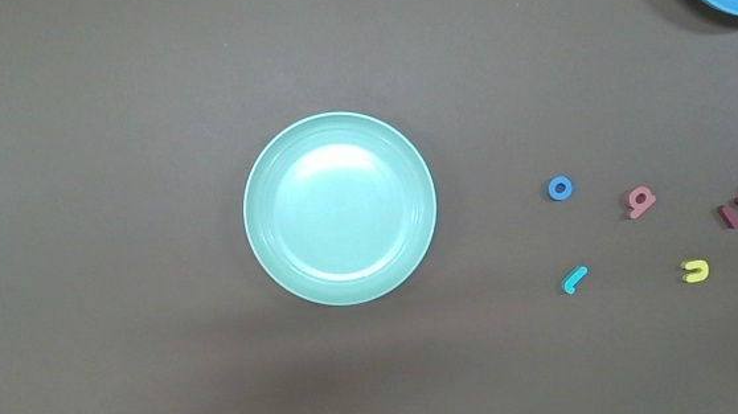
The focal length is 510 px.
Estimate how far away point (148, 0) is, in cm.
52.2
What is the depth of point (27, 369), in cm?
58.0
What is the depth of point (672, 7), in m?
0.518
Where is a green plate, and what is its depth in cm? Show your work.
Position in the image: (339, 196)
Edge pixels: (244, 208), (435, 208)
Apparent size = 435 - 244 = 191 px
Real size ≈ 19.7 cm
Depth = focal length · real size / apparent size = 510 · 19.7 / 191 = 52.6 cm
